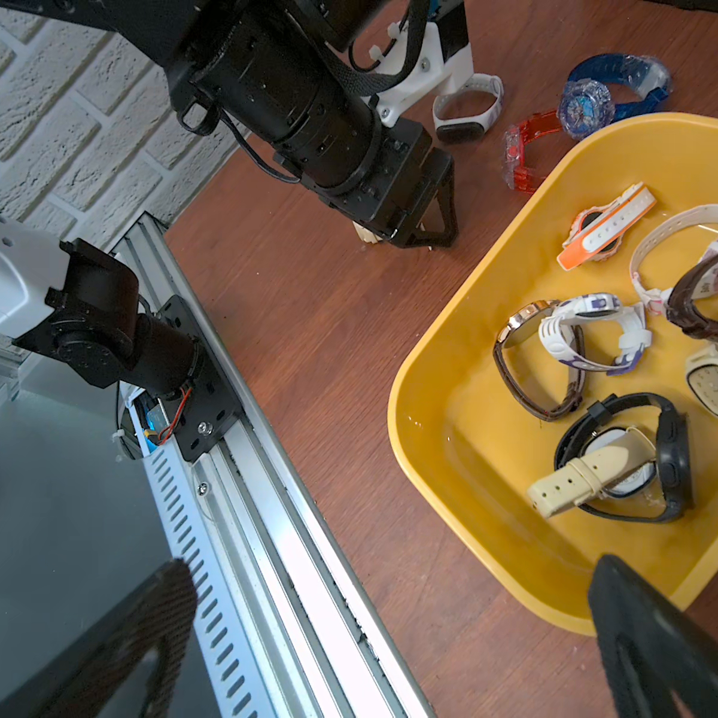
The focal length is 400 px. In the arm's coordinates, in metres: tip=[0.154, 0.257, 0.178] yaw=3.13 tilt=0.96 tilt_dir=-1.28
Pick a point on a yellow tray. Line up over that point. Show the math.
Yellow tray: pixel (471, 447)
Going straight down, the gripper lands at: (492, 570)
Offset right in the image ≈ -0.021 m
Offset up in the image ≈ 0.069 m
Image right, in the arm's axes = (cos(yaw), sin(yaw)) = (cos(3.13), sin(3.13)) = (-1.000, 0.012)
Image up, in the arm's axes = (-sin(yaw), cos(yaw)) = (-0.012, -1.000)
Move = offset right × image right + offset up × image up = -0.021 × (-1.000, 0.012) + 0.069 × (-0.012, -1.000) = (0.020, -0.069) m
Target = tip + move = (0.154, 0.257) + (0.020, -0.069) = (0.174, 0.188) m
Length of the move = √(0.020² + (-0.069)²) = 0.072 m
Lined up before the move (within 0.02 m)? 0.072 ≥ 0.02, so no
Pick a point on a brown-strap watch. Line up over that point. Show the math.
Brown-strap watch: pixel (523, 325)
Going straight down, the gripper lands at: (492, 570)
Offset right in the image ≈ 0.024 m
Offset up in the image ≈ 0.132 m
Image right, in the arm's axes = (cos(yaw), sin(yaw)) = (cos(3.13), sin(3.13)) = (-1.000, 0.012)
Image up, in the arm's axes = (-sin(yaw), cos(yaw)) = (-0.012, -1.000)
Move = offset right × image right + offset up × image up = 0.024 × (-1.000, 0.012) + 0.132 × (-0.012, -1.000) = (-0.026, -0.132) m
Target = tip + move = (0.154, 0.257) + (-0.026, -0.132) = (0.128, 0.125) m
Length of the move = √((-0.026)² + (-0.132)²) = 0.135 m
Lined up before the move (within 0.02 m)? 0.135 ≥ 0.02, so no
